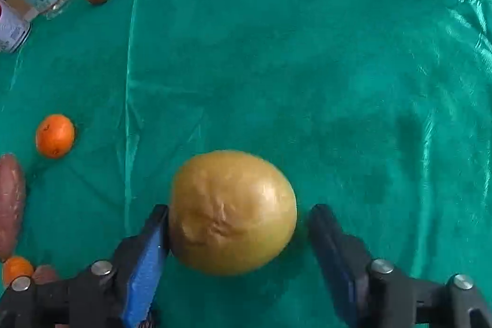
Question: What width must the gripper clear to close on the yellow-green fruit at pixel (234, 214)?
A. 1 inch
B. 2 inches
Answer: B

Question: What depth does the camera see the yellow-green fruit at pixel (234, 214) at? A rough figure will do.
Answer: 4 inches

